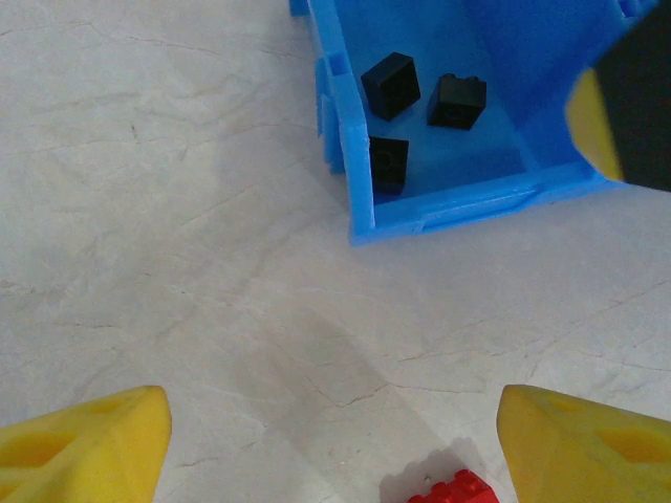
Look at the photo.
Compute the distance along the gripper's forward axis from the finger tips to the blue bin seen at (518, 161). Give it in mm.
Approx. 223 millimeters

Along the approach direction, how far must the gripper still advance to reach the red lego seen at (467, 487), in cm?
Approx. 7.9 centimeters

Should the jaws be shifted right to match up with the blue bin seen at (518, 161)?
Yes

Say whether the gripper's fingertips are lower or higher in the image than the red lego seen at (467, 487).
Higher

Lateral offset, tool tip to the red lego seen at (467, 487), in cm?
7.6 centimeters right

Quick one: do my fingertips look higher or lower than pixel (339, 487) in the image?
Higher

